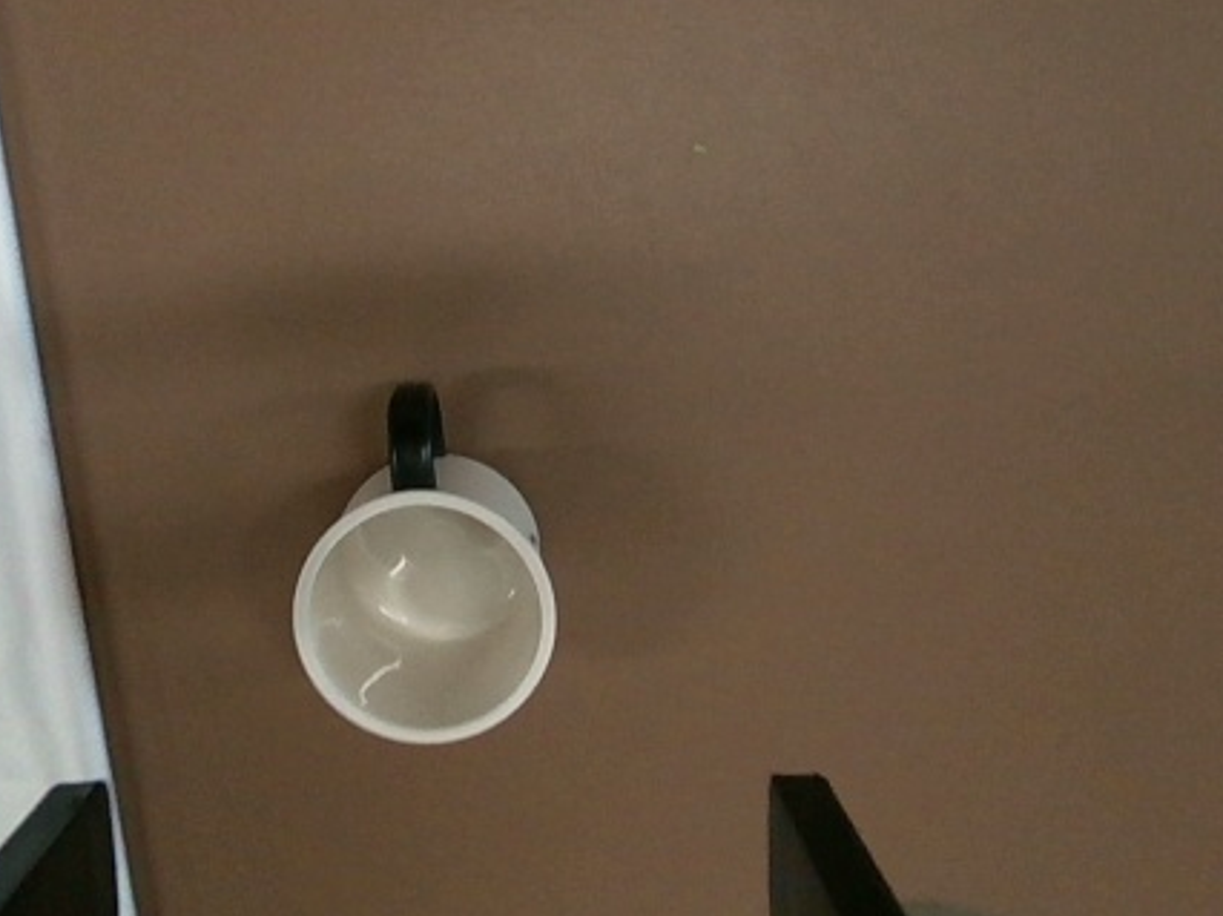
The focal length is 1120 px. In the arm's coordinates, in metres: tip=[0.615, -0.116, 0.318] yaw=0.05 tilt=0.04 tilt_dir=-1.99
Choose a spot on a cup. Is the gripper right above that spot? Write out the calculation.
Cup: at (423, 610)
Spot straight below the gripper: (497, 416)
Gap right in the image ≈ -0.033 m
Gap up in the image ≈ -0.085 m
Image right, in the arm's axes = (cos(yaw), sin(yaw)) = (cos(0.05), sin(0.05)) = (0.999, 0.050)
Image up, in the arm's axes = (-sin(yaw), cos(yaw)) = (-0.050, 0.999)
Move = gap right × image right + gap up × image up = -0.033 × (0.999, 0.050) + (-0.085) × (-0.050, 0.999) = (-0.029, -0.087) m
New position = tip + move = (0.615, -0.116) + (-0.029, -0.087) = (0.586, -0.203) m
Length of the move = √((-0.029)² + (-0.087)²) = 0.092 m
Lined up (within 0.02 m)? 0.092 ≥ 0.02, so no
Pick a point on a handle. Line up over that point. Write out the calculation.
Handle: at (414, 417)
Spot straight below the gripper: (497, 416)
Gap right in the image ≈ -0.032 m
Gap up in the image ≈ 0.008 m
Image right, in the arm's axes = (cos(yaw), sin(yaw)) = (cos(0.05), sin(0.05)) = (0.999, 0.050)
Image up, in the arm's axes = (-sin(yaw), cos(yaw)) = (-0.050, 0.999)
Move = gap right × image right + gap up × image up = -0.032 × (0.999, 0.050) + 0.008 × (-0.050, 0.999) = (-0.032, 0.006) m
New position = tip + move = (0.615, -0.116) + (-0.032, 0.006) = (0.583, -0.110) m
Length of the move = √((-0.032)² + 0.006²) = 0.033 m
Lined up to begin with (within 0.02 m)? 0.033 ≥ 0.02, so no
